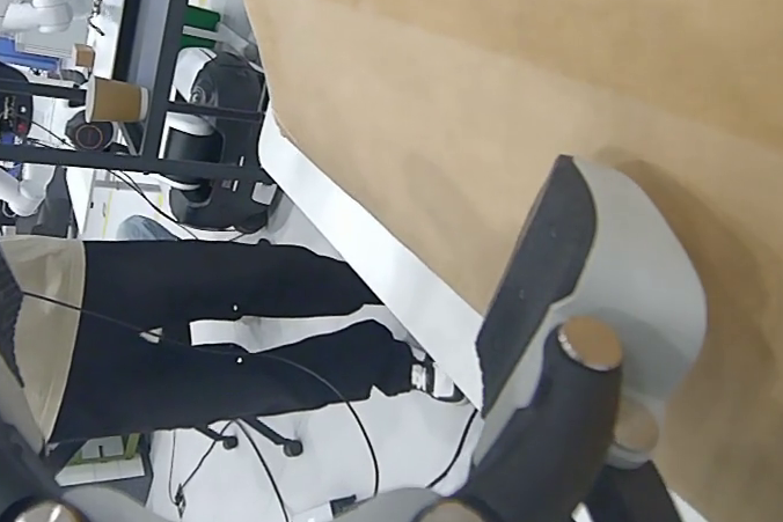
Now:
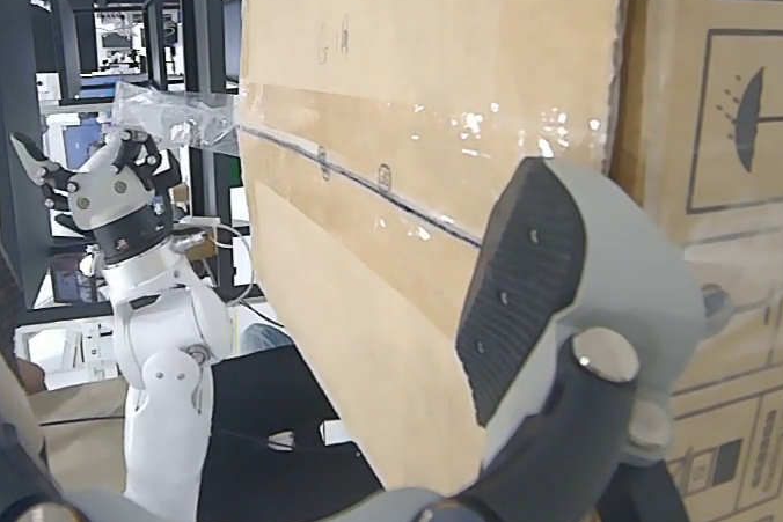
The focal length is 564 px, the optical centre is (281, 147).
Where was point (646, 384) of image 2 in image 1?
on the gripper
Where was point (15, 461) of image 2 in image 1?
on the gripper
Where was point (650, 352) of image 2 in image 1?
on the gripper
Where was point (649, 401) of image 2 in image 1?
on the gripper
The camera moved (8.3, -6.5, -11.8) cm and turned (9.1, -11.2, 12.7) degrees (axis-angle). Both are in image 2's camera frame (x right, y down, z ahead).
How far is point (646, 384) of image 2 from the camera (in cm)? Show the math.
In image 1: it moves with the camera, so can't triangulate
Depth by eye: about 7.7 cm
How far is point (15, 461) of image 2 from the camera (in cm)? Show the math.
In image 1: it moves with the camera, so can't triangulate
Depth by eye: about 6.7 cm
